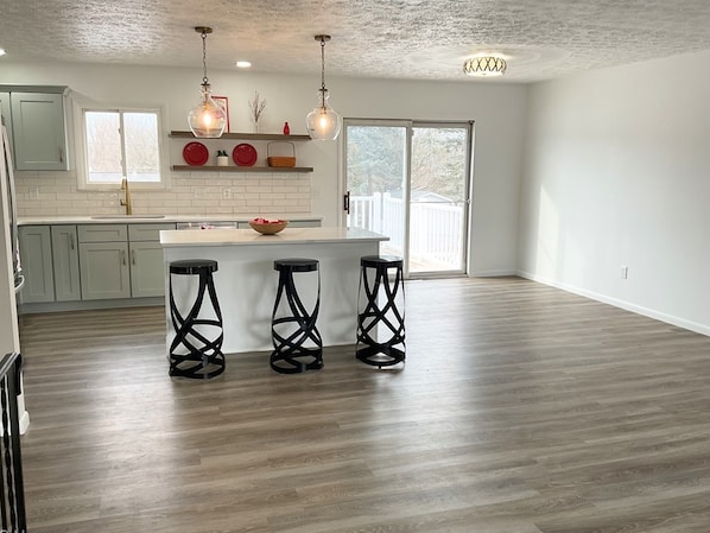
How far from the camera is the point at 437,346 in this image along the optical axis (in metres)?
4.76

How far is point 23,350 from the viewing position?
14.9 ft

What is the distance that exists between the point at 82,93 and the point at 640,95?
5636mm

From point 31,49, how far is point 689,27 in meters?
5.44

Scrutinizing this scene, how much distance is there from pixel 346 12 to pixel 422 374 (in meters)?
2.50

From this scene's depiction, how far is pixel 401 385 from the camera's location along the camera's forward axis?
3.88m

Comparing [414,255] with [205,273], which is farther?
[414,255]

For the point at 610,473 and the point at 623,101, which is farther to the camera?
the point at 623,101

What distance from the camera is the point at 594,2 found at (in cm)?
376

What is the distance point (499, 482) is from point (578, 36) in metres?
3.62

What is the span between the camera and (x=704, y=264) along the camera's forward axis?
520 cm

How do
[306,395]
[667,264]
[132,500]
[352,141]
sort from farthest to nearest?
[352,141] → [667,264] → [306,395] → [132,500]

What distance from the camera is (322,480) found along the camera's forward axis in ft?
8.75

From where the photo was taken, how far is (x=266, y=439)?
3.07 m

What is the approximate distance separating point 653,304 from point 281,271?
376 cm

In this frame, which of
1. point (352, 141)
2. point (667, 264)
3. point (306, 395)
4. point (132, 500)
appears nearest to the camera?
point (132, 500)

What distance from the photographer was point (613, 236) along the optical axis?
6.27 m

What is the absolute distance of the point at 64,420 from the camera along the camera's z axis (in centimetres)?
327

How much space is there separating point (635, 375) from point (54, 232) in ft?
17.0

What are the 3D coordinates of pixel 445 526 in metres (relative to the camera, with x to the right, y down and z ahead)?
(0.36, 1.02, 2.34)

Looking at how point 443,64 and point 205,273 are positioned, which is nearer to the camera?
point 205,273

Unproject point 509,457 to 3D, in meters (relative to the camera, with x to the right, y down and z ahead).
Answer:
(0.76, 0.93, 2.91)

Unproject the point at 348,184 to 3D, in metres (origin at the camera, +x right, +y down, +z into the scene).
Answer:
(-0.08, -1.00, 7.26)
